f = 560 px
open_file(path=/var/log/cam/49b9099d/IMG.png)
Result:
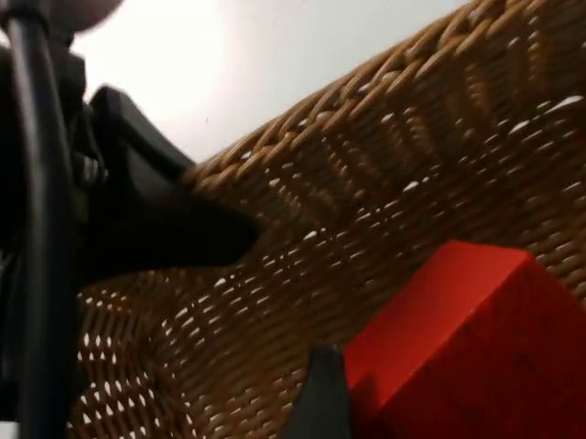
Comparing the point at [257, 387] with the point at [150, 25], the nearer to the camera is the point at [257, 387].
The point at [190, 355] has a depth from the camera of 26.4 cm.
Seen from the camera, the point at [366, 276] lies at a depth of 23.9 cm.
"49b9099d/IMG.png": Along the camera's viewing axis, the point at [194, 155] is 34.7 cm out.
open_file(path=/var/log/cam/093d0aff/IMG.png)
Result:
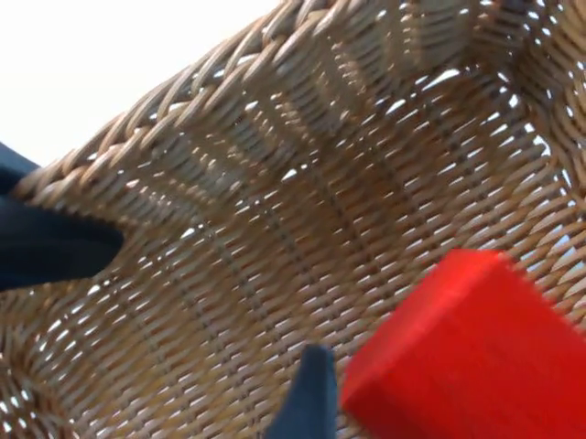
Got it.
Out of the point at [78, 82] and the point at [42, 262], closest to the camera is the point at [42, 262].
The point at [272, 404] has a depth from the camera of 24.7 cm.
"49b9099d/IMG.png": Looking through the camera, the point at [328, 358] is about 10.9 cm away.
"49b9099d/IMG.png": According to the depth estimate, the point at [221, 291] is 26.0 cm from the camera.
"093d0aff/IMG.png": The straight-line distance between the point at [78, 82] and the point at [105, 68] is 1.8 cm.
